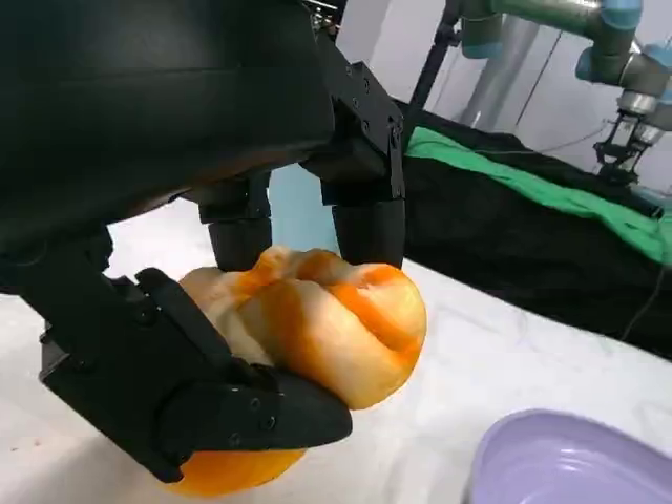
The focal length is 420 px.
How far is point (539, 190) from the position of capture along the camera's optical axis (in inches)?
25.88

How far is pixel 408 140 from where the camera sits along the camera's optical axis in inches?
29.99

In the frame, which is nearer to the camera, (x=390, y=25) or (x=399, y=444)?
(x=399, y=444)

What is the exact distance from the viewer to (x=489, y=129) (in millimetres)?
1453

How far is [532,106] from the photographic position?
1.79m

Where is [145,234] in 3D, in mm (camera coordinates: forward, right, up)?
(348, -166, 16)

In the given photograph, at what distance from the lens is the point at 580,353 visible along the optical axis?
0.41 meters

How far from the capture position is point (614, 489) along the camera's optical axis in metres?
0.22

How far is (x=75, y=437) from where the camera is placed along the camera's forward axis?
0.560ft

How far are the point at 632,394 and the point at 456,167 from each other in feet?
1.40

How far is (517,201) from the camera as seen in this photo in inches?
25.80

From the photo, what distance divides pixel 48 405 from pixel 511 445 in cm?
22.5

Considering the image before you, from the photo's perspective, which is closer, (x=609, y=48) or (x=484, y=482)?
(x=484, y=482)

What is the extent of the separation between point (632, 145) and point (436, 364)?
959 millimetres

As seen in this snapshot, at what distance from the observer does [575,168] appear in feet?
3.26

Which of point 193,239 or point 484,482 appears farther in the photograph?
point 193,239

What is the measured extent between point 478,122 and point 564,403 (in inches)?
50.76

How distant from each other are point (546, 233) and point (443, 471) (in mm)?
526

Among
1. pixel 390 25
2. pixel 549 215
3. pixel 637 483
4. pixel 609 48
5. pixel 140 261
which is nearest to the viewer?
pixel 637 483

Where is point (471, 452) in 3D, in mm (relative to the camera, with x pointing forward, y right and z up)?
(239, 76, -116)

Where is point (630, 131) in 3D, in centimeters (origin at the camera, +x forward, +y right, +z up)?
(93.4, 66.0, 28.0)

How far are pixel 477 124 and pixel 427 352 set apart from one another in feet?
4.25

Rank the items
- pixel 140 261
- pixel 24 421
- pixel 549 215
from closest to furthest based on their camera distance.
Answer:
pixel 24 421 → pixel 140 261 → pixel 549 215
